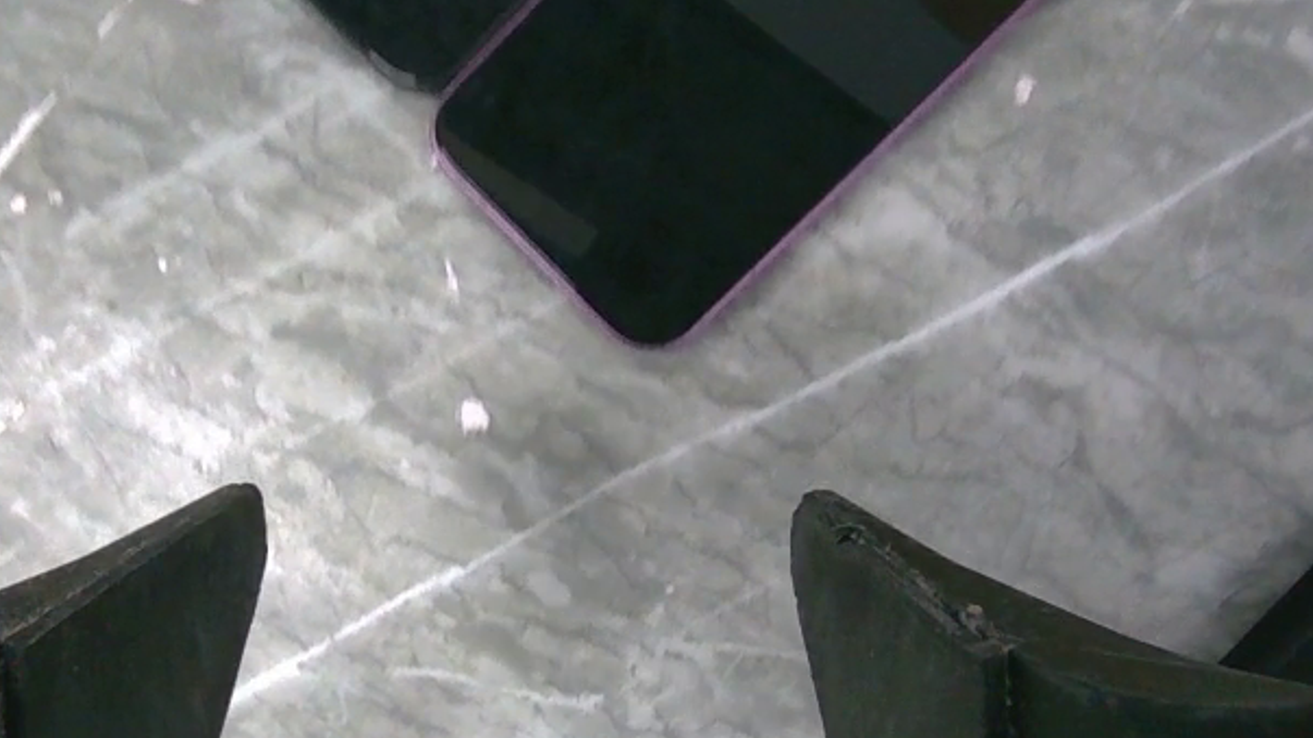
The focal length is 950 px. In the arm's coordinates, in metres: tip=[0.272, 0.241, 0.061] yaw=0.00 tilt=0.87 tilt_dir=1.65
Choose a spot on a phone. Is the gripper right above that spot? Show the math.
Phone: at (717, 59)
Going straight down, the gripper lands at: (562, 478)
Offset right in the picture ≈ 0.033 m
Offset up in the picture ≈ 0.084 m
Picture right, in the arm's axes = (cos(yaw), sin(yaw)) = (cos(0.00), sin(0.00)) = (1.000, 0.000)
Picture up, in the arm's axes = (-sin(yaw), cos(yaw)) = (0.000, 1.000)
Move = offset right × picture right + offset up × picture up = 0.033 × (1.000, 0.000) + 0.084 × (0.000, 1.000) = (0.033, 0.084) m
New position = tip + move = (0.272, 0.241) + (0.033, 0.084) = (0.305, 0.325) m
Distance to move = √(0.033² + 0.084²) = 0.090 m
Lined up (within 0.02 m)? 0.090 ≥ 0.02, so no
